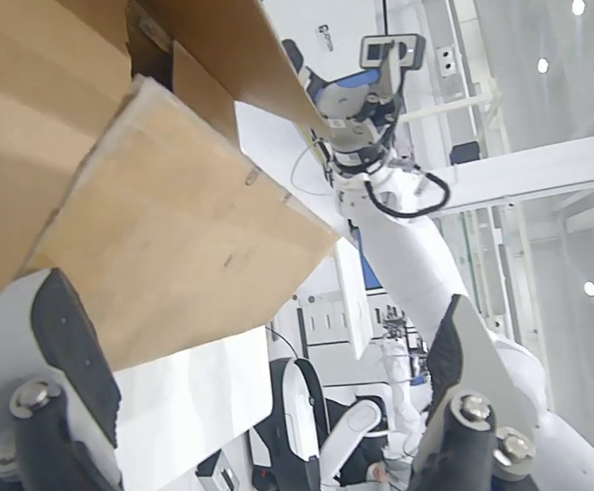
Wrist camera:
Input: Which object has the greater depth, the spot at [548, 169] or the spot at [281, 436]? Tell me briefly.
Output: The spot at [548, 169] is farther.
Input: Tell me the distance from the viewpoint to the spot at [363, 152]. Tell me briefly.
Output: 0.43 m or so.
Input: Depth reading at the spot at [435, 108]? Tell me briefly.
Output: Approximately 5.84 m.
